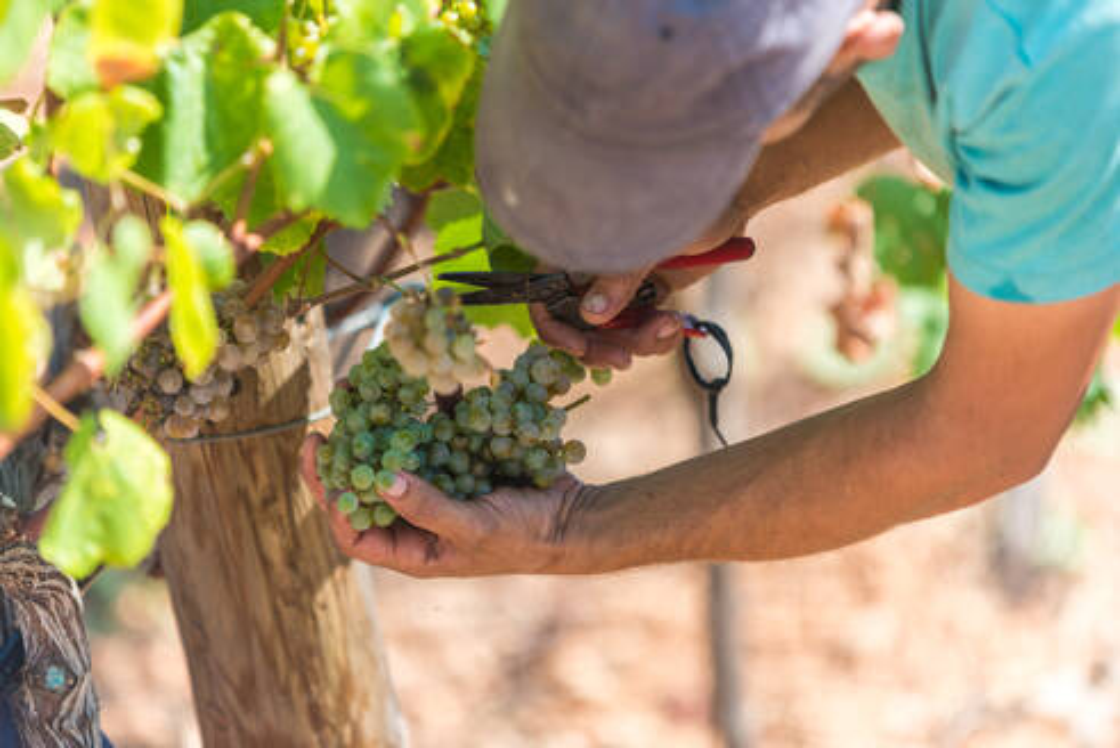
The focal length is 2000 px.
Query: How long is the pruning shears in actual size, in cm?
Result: I make the pruning shears about 18 cm.
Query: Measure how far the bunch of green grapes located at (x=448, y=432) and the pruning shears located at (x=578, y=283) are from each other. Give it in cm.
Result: Just about 13 cm.
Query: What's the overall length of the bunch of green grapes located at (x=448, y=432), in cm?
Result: I'd put the bunch of green grapes located at (x=448, y=432) at 17 cm.
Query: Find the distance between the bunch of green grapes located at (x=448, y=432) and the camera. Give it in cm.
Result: 118 cm from the camera.
